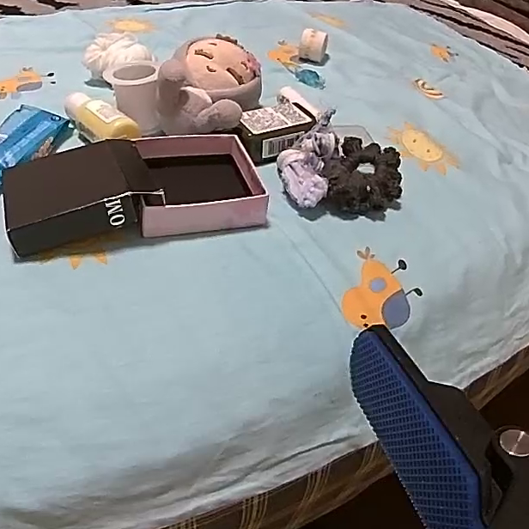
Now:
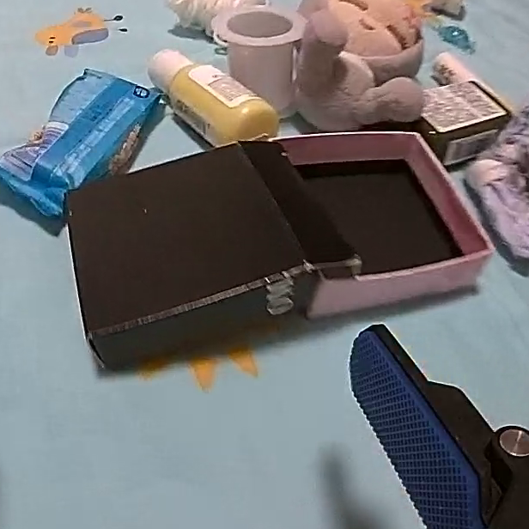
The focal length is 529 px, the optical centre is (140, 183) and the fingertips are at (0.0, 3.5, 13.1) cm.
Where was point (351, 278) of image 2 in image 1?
[162, 205]
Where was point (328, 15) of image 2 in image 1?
[178, 63]
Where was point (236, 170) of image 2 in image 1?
[101, 153]
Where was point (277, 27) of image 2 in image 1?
[145, 73]
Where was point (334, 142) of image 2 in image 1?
[175, 141]
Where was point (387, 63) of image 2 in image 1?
[226, 94]
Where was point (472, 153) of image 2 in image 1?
[283, 147]
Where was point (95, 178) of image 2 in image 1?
[21, 163]
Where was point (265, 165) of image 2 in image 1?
[118, 150]
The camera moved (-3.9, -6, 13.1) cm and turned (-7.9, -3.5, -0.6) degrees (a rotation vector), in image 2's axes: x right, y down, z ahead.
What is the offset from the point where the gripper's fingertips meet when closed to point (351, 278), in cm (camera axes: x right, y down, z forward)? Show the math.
In image 1: (162, 205)
Lens distortion: too large to triangulate
Depth ≈ 16.5 cm
Right of the camera ≈ 7.1 cm
Down from the camera ≈ 3.2 cm
Offset = (right, down, depth) − fingertips = (7.1, 3.2, 16.5) − (0.0, 3.5, 13.1) = (7.1, -0.3, 3.4) cm
Between the fingers? no
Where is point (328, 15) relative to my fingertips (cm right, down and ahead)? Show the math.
In image 1: (178, 63)
Lens distortion: too large to triangulate
Depth ≈ 22.6 cm
Right of the camera ≈ 8.7 cm
Down from the camera ≈ -7.8 cm
Offset = (right, down, depth) − fingertips = (8.7, -7.8, 22.6) − (0.0, 3.5, 13.1) = (8.7, -11.3, 9.5) cm
Between the fingers? no
